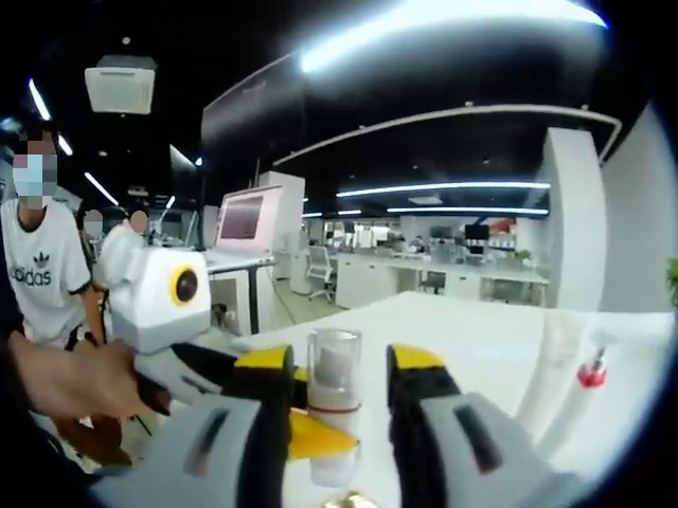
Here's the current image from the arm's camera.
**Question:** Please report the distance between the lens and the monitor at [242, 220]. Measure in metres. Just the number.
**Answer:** 0.74

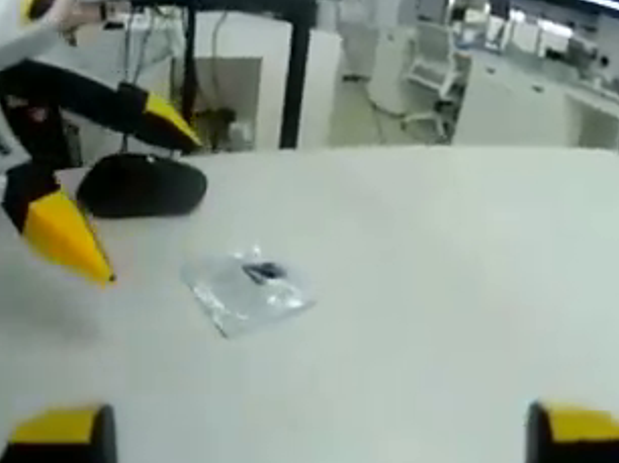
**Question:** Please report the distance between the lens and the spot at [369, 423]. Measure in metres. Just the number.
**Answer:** 0.17

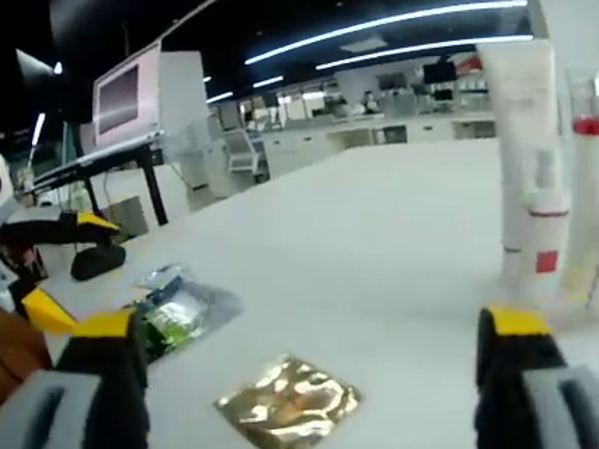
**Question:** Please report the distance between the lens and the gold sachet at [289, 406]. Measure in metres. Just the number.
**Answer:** 0.14

